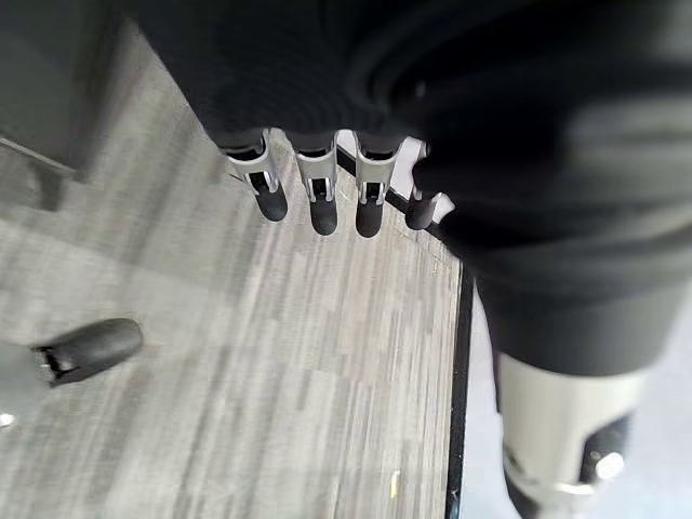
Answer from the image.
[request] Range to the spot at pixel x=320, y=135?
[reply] ~0.105 m
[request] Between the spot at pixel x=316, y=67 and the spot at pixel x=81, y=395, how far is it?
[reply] ~0.592 m
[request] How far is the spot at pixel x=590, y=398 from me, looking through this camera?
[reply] ~0.068 m
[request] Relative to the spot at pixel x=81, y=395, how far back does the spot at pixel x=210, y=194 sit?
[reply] ~0.156 m
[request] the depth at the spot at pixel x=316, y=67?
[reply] ~0.063 m
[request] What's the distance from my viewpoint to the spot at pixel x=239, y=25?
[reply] ~0.057 m
